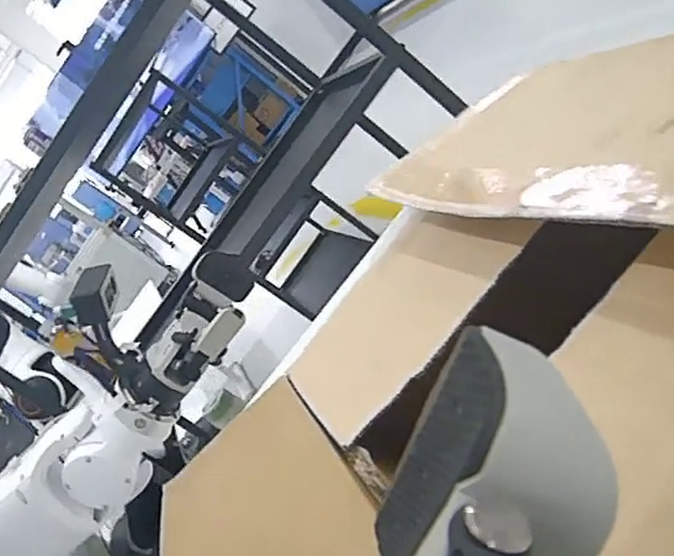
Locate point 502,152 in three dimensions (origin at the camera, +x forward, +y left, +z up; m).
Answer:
(0.321, -0.078, 0.058)

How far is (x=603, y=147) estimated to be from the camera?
26.5 cm

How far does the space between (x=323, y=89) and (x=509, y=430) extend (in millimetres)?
1190

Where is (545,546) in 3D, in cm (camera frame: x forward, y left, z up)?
(8.2, -2.6, -3.5)

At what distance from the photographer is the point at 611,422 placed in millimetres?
195

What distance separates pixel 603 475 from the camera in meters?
0.084

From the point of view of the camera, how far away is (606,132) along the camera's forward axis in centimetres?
27.3

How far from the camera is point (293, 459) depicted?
32.0cm

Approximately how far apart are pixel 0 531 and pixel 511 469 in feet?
2.068

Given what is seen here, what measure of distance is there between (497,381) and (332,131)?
88.4 cm

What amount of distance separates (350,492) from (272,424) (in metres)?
0.109

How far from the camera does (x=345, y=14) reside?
0.950 m

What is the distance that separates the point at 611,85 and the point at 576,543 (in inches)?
10.43

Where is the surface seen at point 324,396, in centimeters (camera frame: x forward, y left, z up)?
(33.1, 0.8, -6.8)

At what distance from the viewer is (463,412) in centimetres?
8.9

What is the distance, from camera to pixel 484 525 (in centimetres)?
7.5

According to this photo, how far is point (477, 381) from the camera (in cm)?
9.0
